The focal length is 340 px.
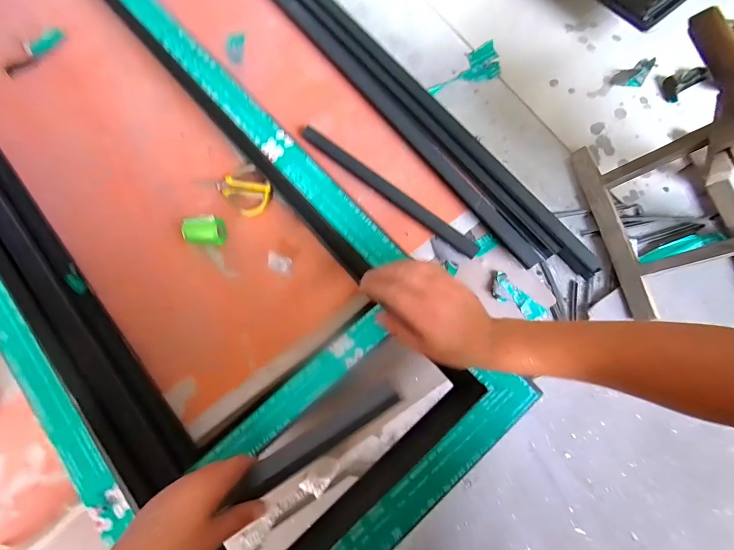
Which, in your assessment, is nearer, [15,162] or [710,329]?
[710,329]

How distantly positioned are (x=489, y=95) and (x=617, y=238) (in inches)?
14.29

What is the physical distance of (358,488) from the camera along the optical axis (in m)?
0.456

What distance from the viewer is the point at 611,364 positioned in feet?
0.912

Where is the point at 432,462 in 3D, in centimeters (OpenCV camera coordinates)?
(7.5, 21.4, 38.6)

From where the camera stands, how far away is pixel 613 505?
1.619 ft

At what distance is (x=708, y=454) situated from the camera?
0.484 m

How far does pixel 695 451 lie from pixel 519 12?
867 millimetres

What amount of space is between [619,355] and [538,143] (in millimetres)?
502

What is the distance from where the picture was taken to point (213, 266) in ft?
1.923

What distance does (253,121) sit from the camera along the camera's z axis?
0.516 meters

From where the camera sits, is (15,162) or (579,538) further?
(15,162)

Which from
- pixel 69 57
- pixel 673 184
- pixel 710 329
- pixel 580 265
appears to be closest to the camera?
pixel 710 329

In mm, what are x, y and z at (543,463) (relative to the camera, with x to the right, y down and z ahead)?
(264, 283, 509)

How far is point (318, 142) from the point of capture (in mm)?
626

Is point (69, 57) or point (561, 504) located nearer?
point (561, 504)

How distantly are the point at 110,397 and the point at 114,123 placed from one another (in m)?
0.554

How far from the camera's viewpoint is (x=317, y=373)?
1.592ft

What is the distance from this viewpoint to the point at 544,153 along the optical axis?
641 millimetres

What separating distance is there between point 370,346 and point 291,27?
67.7 centimetres

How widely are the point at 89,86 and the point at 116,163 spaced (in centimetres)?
22.1

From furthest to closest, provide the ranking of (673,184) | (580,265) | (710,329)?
1. (673,184)
2. (580,265)
3. (710,329)

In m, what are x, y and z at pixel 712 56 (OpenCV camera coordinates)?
(0.390, -0.246, 0.382)
